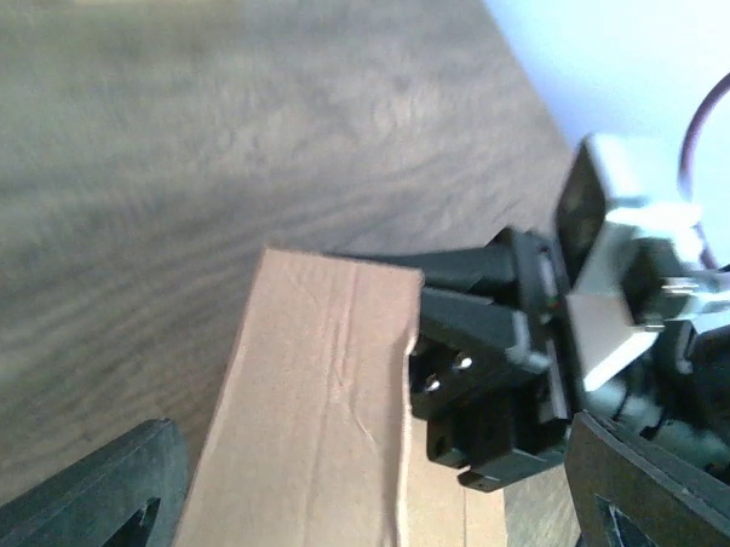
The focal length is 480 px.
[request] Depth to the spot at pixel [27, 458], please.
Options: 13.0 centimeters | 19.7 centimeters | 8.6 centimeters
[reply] 19.7 centimeters
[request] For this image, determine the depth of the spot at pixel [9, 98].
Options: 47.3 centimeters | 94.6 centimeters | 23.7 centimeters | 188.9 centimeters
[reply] 23.7 centimeters
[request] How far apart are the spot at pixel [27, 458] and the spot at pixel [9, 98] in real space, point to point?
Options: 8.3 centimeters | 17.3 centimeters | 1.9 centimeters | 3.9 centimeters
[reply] 17.3 centimeters
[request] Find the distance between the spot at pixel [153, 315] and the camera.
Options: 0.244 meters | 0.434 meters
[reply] 0.244 meters
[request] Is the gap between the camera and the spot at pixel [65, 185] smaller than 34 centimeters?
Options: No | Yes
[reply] Yes
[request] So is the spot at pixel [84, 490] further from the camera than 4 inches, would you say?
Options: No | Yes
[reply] No
